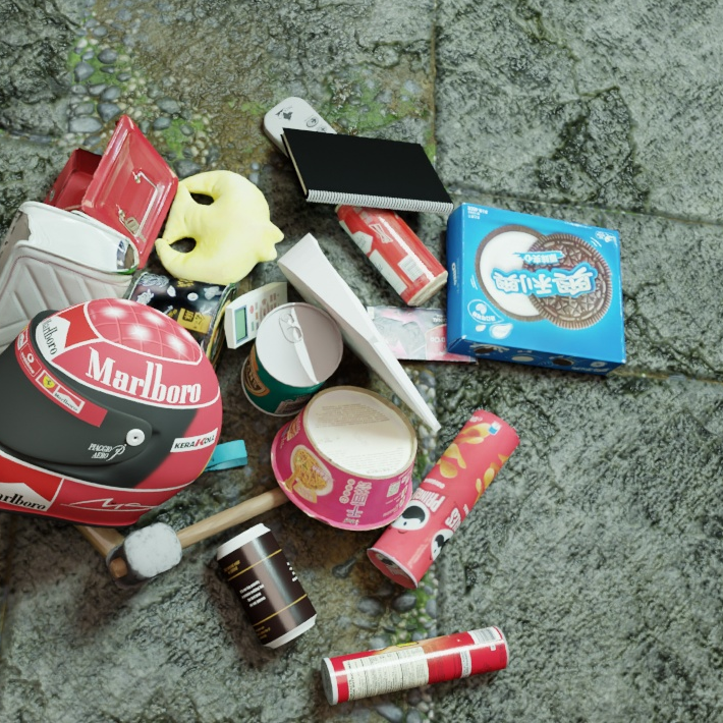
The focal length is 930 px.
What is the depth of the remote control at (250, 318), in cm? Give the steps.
Edge pixels: (286, 282), (227, 346)
Real size across the line of sight ≈ 10.8 cm
Apparent size = √((286 − 227)² + (346 − 282)²) = 87 px
Depth = focal length × real size ÷ apparent size = 930 × 10.8 ÷ 87 = 115.4 cm
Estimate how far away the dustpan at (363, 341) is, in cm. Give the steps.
Edge pixels: (296, 242), (434, 432)
Real size across the line of sight ≈ 27.7 cm
Apparent size = √((434 − 296)² + (432 − 242)²) = 235 px
Depth = focal length × real size ÷ apparent size = 930 × 27.7 ÷ 235 = 109.6 cm
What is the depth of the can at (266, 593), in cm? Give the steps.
Edge pixels: (236, 535), (294, 638)
Real size across the line of sight ≈ 13.7 cm
Apparent size = √((294 − 236)² + (638 − 535)²) = 118 px
Depth = focal length × real size ÷ apparent size = 930 × 13.7 ÷ 118 = 108.0 cm
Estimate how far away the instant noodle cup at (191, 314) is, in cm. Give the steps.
Edge pixels: (126, 297), (221, 322)
Real size across the line of sight ≈ 11.9 cm
Apparent size = √((221 − 126)² + (322 − 297)²) = 98 px
Depth = focal length × real size ÷ apparent size = 930 × 11.9 ÷ 98 = 112.9 cm
